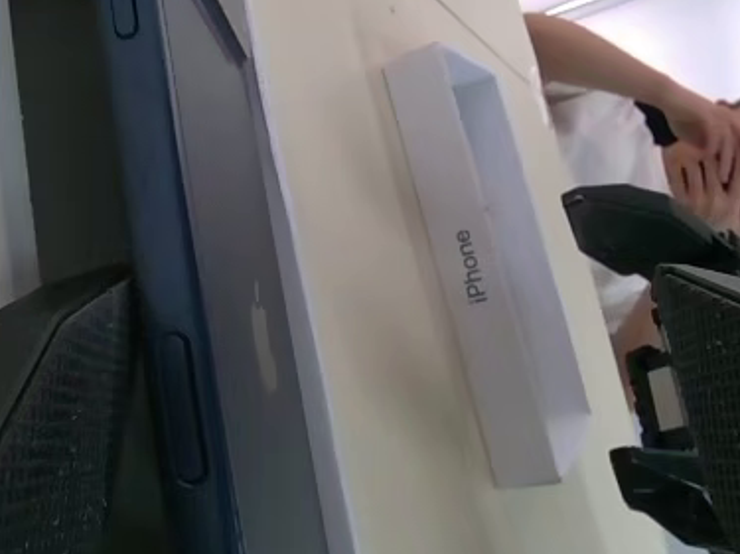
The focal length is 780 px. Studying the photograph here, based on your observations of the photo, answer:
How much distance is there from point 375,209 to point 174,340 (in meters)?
0.231

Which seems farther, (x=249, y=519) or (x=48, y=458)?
(x=249, y=519)

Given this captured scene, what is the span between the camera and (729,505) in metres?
0.088

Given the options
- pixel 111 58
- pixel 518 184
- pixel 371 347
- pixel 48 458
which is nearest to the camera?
pixel 48 458

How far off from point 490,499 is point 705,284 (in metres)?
0.265

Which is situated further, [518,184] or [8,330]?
[518,184]

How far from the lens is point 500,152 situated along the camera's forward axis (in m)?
0.431

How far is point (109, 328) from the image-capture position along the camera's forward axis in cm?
8.4

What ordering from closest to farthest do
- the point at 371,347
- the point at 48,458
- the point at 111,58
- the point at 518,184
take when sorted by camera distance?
the point at 48,458 < the point at 111,58 < the point at 371,347 < the point at 518,184

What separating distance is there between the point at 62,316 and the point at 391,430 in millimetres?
205

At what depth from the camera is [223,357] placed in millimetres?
96

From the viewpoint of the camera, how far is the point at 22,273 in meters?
0.109

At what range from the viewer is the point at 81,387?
0.250 feet

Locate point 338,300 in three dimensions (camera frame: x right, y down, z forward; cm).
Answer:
(-1.1, 0.8, 26.2)

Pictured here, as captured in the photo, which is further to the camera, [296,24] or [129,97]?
[296,24]

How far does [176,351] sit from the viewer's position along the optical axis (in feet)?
0.297

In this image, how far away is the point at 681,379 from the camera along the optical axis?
10.2cm

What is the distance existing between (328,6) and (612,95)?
0.767m

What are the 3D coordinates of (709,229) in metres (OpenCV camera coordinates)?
(0.099, -0.014, 0.231)

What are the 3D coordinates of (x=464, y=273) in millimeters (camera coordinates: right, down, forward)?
(43, -2, 360)

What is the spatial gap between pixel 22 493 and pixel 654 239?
19.5 centimetres

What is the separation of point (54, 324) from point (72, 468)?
0.014 meters

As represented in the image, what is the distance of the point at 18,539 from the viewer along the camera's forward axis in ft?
0.208
